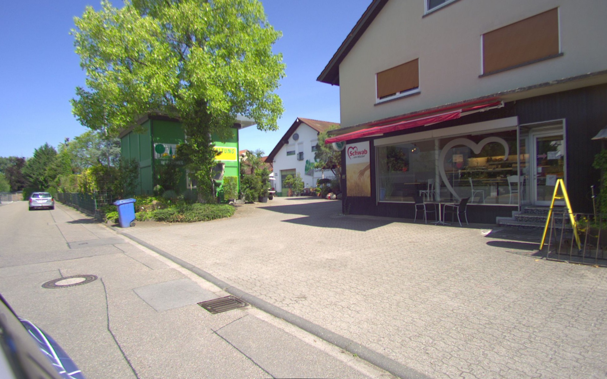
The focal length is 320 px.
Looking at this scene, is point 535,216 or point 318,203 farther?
point 318,203

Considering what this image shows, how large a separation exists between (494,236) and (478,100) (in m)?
3.97

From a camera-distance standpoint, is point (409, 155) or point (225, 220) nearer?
point (225, 220)

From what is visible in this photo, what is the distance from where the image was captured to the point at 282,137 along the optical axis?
1702 inches

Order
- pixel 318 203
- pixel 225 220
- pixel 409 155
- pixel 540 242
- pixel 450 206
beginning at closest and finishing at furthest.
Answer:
pixel 540 242
pixel 450 206
pixel 225 220
pixel 409 155
pixel 318 203

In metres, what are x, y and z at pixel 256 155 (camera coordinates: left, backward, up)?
(3.39, -25.42, 2.61)

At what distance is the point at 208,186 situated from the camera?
1504 cm

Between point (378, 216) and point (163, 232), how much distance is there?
7.38 m

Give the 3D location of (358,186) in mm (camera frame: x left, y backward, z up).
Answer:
(-2562, -13623, 86)

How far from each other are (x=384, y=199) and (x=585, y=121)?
635 cm

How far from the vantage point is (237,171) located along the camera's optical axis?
2310 centimetres

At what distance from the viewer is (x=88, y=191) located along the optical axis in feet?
64.6

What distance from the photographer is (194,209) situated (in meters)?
13.9

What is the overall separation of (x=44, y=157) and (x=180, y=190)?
80.8m

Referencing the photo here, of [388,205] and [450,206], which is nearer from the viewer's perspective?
[450,206]

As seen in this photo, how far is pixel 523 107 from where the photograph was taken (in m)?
8.76

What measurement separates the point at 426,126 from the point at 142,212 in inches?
476

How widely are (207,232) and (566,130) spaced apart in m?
10.7

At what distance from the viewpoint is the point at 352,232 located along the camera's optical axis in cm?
840

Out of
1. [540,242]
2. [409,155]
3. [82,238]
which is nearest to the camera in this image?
[540,242]

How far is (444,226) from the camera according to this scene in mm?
8750

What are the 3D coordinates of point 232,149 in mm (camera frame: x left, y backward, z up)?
(4829, -22824, 2747)

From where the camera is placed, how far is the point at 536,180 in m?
9.40
